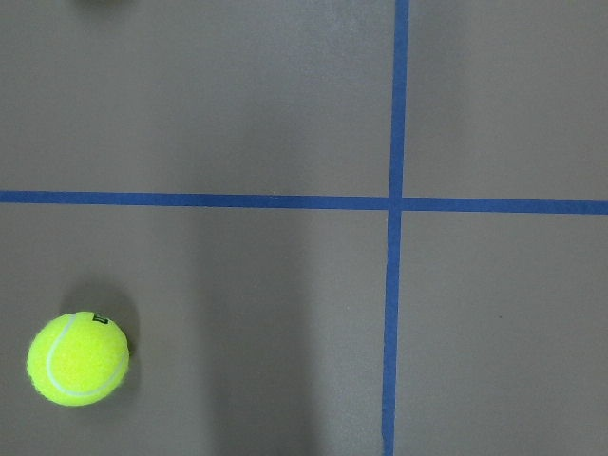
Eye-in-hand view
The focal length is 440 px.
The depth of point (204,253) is 34.9 centimetres.
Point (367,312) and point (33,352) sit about 24.0 centimetres from each other.
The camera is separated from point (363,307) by 34.0 centimetres.
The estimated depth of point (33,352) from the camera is 30.2 centimetres.
